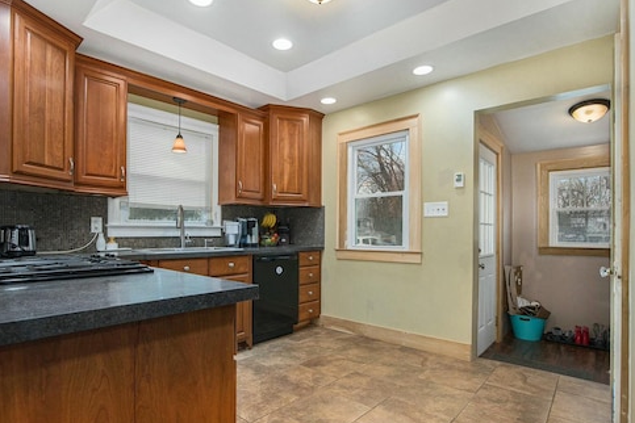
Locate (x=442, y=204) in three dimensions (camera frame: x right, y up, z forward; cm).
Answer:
(110, 5, 317)

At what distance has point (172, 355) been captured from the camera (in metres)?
0.92

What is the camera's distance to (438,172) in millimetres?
3211

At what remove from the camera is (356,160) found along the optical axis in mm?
3952

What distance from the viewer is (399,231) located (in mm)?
3541

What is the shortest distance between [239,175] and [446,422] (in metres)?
2.74

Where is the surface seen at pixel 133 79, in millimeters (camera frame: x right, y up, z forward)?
(-1497, 1060, 2918)

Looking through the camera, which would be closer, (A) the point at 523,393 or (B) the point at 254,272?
(A) the point at 523,393

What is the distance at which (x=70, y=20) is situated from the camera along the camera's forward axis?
230 centimetres

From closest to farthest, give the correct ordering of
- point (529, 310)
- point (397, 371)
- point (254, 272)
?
point (397, 371)
point (254, 272)
point (529, 310)

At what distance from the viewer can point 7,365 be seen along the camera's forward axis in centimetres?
67

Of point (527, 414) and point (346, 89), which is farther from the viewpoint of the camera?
point (346, 89)

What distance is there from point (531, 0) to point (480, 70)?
77cm

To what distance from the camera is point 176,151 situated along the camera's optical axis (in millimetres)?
3400

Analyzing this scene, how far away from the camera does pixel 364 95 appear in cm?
357

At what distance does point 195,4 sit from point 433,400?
3.12m

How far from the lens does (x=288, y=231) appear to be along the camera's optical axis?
4.32 m

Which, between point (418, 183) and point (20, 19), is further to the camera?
point (418, 183)

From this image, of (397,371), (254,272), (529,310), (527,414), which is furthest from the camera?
(529,310)

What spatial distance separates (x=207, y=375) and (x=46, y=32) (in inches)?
97.8

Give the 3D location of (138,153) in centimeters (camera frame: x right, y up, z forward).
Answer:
(-165, 53, 327)

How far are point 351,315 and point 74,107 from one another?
3062 mm

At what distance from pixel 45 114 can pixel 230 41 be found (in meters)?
1.52
